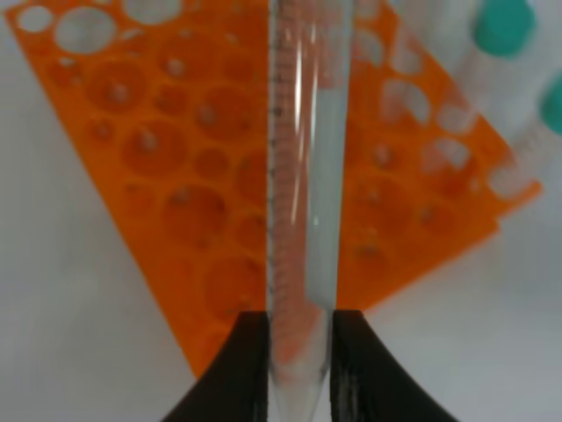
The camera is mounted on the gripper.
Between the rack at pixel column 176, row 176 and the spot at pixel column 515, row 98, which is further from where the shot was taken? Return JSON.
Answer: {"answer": "spot at pixel column 515, row 98"}
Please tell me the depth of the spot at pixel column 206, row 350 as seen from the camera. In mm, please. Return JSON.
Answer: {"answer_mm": 209}
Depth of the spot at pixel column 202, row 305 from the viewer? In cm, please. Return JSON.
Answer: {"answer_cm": 21.4}
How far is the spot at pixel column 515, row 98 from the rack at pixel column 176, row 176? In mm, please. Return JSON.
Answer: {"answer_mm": 218}
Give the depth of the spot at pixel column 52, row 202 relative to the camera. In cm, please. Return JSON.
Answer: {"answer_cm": 28.4}
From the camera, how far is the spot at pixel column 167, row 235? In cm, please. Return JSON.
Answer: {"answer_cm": 22.3}
